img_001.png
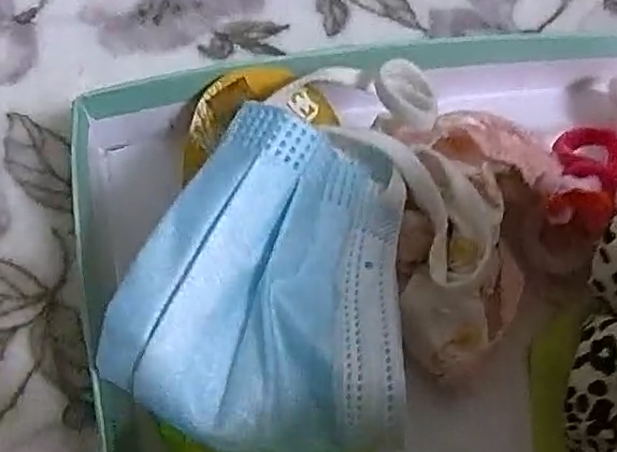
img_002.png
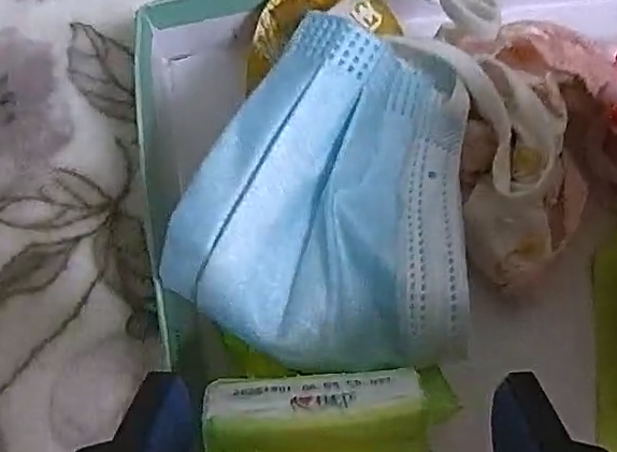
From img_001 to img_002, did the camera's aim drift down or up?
down
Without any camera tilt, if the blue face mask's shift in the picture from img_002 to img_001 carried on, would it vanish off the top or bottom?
bottom
